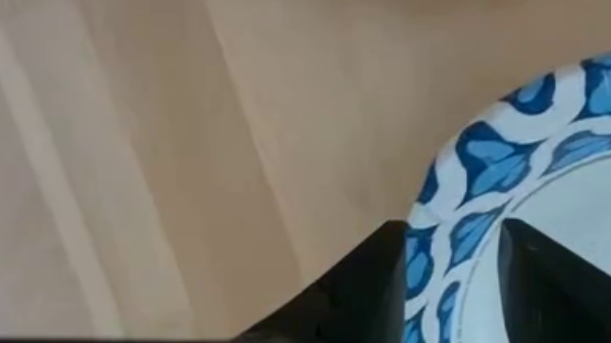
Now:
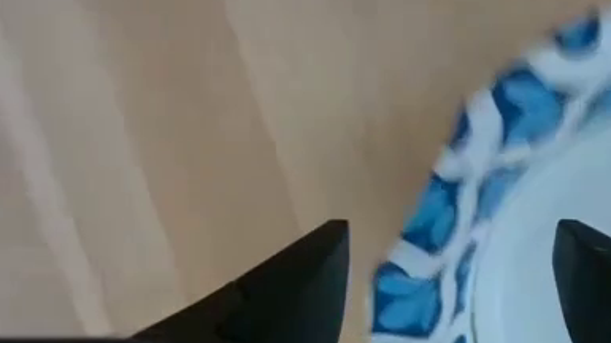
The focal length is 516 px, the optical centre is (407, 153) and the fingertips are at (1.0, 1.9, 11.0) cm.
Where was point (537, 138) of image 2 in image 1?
[503, 186]
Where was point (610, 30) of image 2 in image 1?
[562, 86]
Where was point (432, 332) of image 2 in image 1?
out of view
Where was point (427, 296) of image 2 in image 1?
[408, 335]
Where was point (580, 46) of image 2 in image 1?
[536, 101]
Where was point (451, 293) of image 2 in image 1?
[434, 330]
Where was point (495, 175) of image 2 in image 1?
[467, 220]
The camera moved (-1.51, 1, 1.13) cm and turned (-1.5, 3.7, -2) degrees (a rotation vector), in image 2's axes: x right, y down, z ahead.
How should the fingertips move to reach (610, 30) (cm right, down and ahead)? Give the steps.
In image 1: (562, 86)
Lens distortion: small
Without the rotation = (562, 86) rotated by (1.5, -3.7, 2) degrees = (529, 78)
Disparity in x = 529 - 610 = -81 px
Pixels from centre = 529 - 407 = 122 px
Depth = (focal length * move right - pixels from centre * move ahead) / disparity = (516 * (-1.51) - 122 * 1.13) / (-81) = (-779.16 - 137.86) / (-81) = -917.02 / (-81) = 11.3 cm
Right of the camera = (x - centre x) * depth / focal length = (610 - 407) * 11.3 / 516 = 4.4 cm
Down from the camera = (y - centre y) * depth / focal length = (30 - 153) * 11.3 / 516 = -2.7 cm
From the fingertips = (right, down, depth) - fingertips = (4.4, -2.7, 11.3) - (1.0, 1.9, 11.0) = (3.4, -4.6, 0.3) cm
If I closed now, would that point be between the fingertips? no
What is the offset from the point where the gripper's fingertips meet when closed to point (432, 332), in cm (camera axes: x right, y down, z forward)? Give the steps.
In image 1: out of view, so can't triangulate
Depth: about 13.1 cm
Right of the camera = (x - centre x) * depth / focal length = (432 - 407) * 13.1 / 516 = 0.6 cm
Down from the camera = (y - centre y) * depth / focal length = (332 - 153) * 13.1 / 516 = 4.5 cm
From the fingertips = (right, down, depth) - fingertips = (0.6, 4.5, 13.1) - (1.0, 1.9, 11.0) = (-0.4, 2.6, 2.1) cm
If I closed now, would that point be between the fingertips? no
